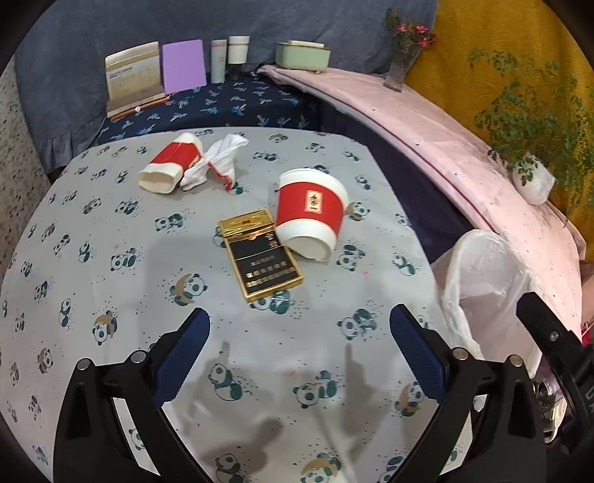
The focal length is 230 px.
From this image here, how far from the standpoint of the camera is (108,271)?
7.16 inches

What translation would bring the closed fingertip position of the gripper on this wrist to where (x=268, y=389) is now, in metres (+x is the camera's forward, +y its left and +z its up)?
(0.021, 0.023, -0.082)

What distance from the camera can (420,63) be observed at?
2.445 feet

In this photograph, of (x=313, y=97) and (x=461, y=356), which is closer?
(x=461, y=356)

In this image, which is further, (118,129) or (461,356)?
(118,129)

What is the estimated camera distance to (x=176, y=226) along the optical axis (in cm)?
23.3

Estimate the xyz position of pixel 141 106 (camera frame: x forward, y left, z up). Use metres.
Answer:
(0.502, 0.498, 0.429)

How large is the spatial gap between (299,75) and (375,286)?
71.6 centimetres

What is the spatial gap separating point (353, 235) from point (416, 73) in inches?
44.74

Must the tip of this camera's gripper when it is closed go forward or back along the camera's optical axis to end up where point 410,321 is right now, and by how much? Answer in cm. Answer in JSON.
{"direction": "back", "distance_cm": 4.1}

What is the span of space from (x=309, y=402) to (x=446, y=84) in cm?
123.7

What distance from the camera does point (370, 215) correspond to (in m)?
0.286

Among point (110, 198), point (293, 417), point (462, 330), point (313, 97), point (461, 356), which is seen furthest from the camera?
point (313, 97)

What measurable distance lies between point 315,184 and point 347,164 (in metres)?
0.159

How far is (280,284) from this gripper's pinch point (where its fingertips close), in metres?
0.069

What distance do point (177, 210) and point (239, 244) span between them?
10.1 cm

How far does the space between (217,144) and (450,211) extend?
51.5 centimetres

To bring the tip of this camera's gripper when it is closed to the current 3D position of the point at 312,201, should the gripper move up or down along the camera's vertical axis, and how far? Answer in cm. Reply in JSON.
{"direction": "up", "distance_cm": 7.3}

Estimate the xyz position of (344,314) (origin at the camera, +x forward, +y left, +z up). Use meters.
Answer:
(0.199, -0.042, -0.067)

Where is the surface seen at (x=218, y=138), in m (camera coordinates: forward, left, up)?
(0.359, 0.140, 0.183)

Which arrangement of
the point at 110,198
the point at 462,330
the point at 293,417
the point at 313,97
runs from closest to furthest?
the point at 293,417, the point at 462,330, the point at 110,198, the point at 313,97

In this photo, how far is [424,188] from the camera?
521 mm

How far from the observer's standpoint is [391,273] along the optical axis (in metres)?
0.233

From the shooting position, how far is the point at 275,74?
2.218ft

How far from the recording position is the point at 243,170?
0.306 m

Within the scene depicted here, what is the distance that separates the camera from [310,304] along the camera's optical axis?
201 mm
